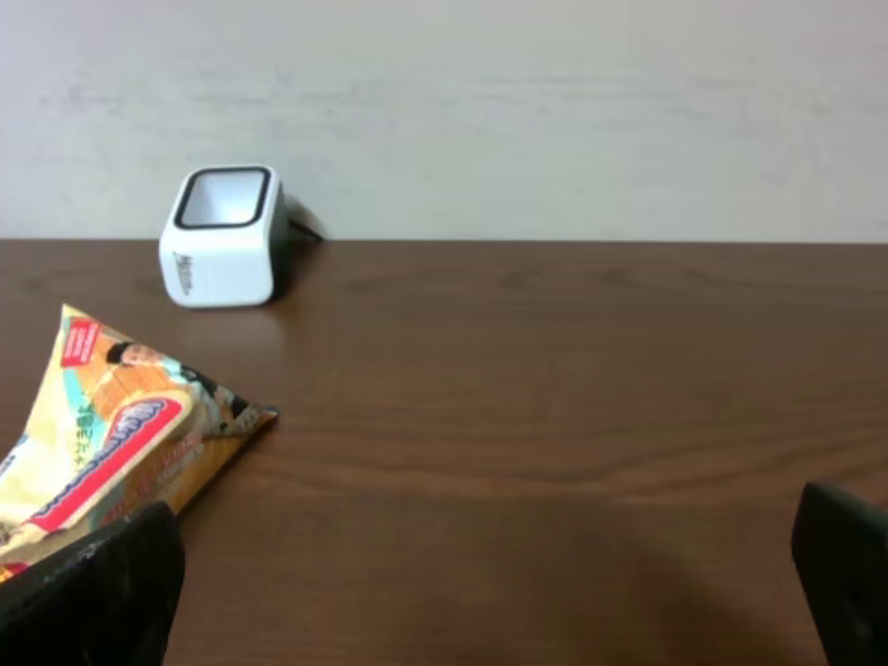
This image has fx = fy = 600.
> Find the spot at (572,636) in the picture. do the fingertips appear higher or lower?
higher
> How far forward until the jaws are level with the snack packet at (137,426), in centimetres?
17.0
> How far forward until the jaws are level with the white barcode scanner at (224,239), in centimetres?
37.9
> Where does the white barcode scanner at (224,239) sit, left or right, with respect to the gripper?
left
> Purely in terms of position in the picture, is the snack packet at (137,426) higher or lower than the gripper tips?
higher
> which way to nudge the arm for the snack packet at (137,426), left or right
left
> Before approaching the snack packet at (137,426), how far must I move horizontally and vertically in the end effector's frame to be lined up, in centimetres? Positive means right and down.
(-16.4, 9.0)
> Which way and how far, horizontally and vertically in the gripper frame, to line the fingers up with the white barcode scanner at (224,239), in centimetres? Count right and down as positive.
(-19.7, 5.7)
